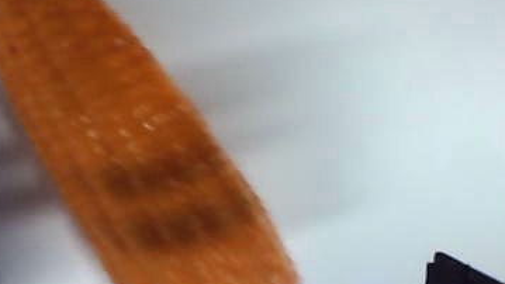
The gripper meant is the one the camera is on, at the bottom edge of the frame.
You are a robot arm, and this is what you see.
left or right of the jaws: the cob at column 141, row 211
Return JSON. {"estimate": "left"}
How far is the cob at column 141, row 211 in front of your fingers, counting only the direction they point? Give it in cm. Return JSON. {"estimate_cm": 2.8}
